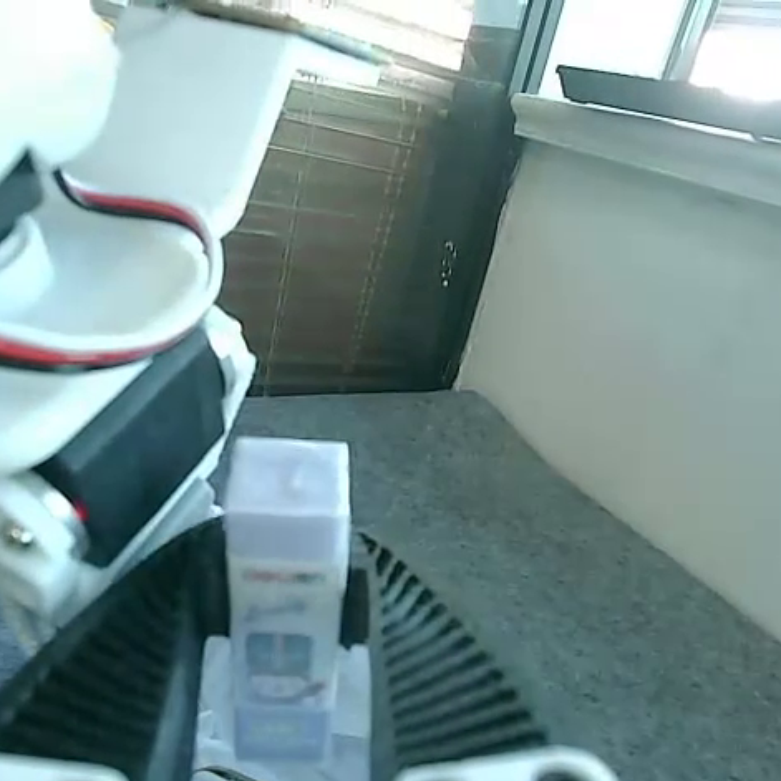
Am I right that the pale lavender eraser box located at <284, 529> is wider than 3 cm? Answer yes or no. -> No.
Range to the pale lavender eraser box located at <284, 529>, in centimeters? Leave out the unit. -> 10.8
